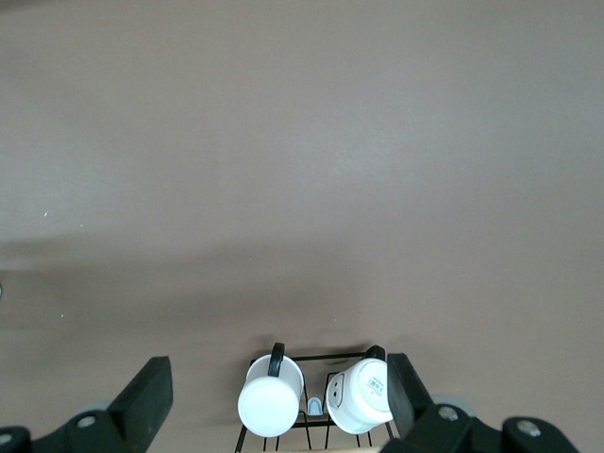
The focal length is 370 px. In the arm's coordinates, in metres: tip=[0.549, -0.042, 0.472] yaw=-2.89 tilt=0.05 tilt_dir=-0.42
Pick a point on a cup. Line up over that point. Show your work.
Cup: at (271, 392)
Spot straight below the gripper: (306, 238)
Error right in the image: about -0.046 m
Error up in the image: about -0.197 m
Image right, in the arm's axes = (cos(yaw), sin(yaw)) = (cos(-2.89), sin(-2.89)) = (-0.969, -0.249)
Image up, in the arm's axes = (-sin(yaw), cos(yaw)) = (0.249, -0.969)
Move = error right * image right + error up * image up = -0.046 * (-0.969, -0.249) + (-0.197) * (0.249, -0.969) = (-0.004, 0.202) m
Target = tip + move = (0.549, -0.042) + (-0.004, 0.202) = (0.545, 0.160) m
Distance to move = sqrt((-0.004)^2 + 0.202^2) = 0.202 m
Lined up before the move (within 0.02 m)? 0.202 >= 0.02, so no
